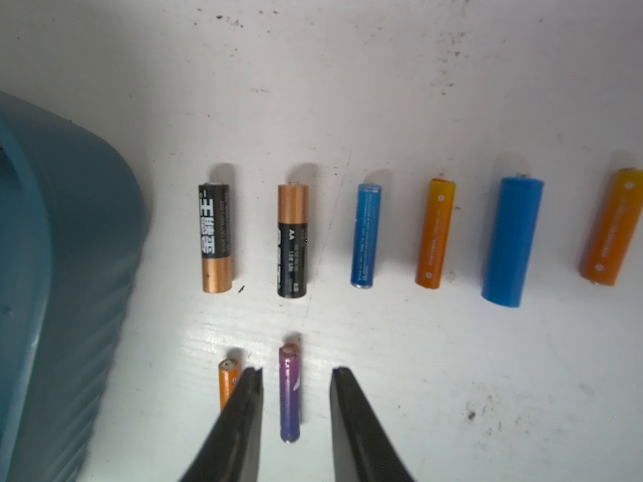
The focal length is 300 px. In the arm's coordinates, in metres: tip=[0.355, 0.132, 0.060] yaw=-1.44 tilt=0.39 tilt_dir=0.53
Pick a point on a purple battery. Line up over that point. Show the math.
Purple battery: pixel (290, 351)
Going straight down, the gripper lands at: (308, 312)
Error right in the picture ≈ -0.009 m
Error up in the picture ≈ -0.019 m
Picture right, in the arm's axes = (cos(yaw), sin(yaw)) = (cos(-1.44), sin(-1.44)) = (0.130, -0.991)
Picture up, in the arm's axes = (-sin(yaw), cos(yaw)) = (0.991, 0.130)
Move = error right × picture right + error up × picture up = -0.009 × (0.130, -0.991) + (-0.019) × (0.991, 0.130) = (-0.020, 0.006) m
Target = tip + move = (0.355, 0.132) + (-0.020, 0.006) = (0.335, 0.138) m
Distance to move = √((-0.020)² + 0.006²) = 0.021 m
Lined up before the move (within 0.02 m)? 0.021 ≥ 0.02, so no
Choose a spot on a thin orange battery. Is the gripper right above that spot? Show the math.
Thin orange battery: pixel (227, 368)
Going straight down, the gripper lands at: (308, 312)
Error right in the picture ≈ -0.040 m
Error up in the picture ≈ -0.028 m
Picture right, in the arm's axes = (cos(yaw), sin(yaw)) = (cos(-1.44), sin(-1.44)) = (0.130, -0.991)
Picture up, in the arm's axes = (-sin(yaw), cos(yaw)) = (0.991, 0.130)
Move = error right × picture right + error up × picture up = -0.040 × (0.130, -0.991) + (-0.028) × (0.991, 0.130) = (-0.033, 0.036) m
Target = tip + move = (0.355, 0.132) + (-0.033, 0.036) = (0.322, 0.168) m
Distance to move = √((-0.033)² + 0.036²) = 0.049 m
Lined up (within 0.02 m)? 0.049 ≥ 0.02, so no
